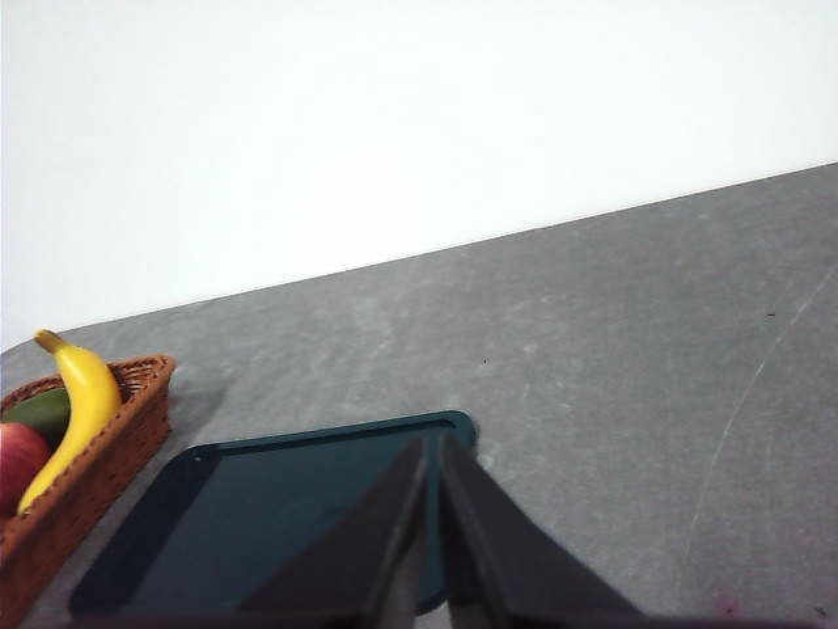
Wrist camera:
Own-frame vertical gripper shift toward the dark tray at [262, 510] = Down
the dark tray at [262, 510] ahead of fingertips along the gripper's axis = 236 millimetres
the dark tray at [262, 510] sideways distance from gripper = Left: 119 millimetres
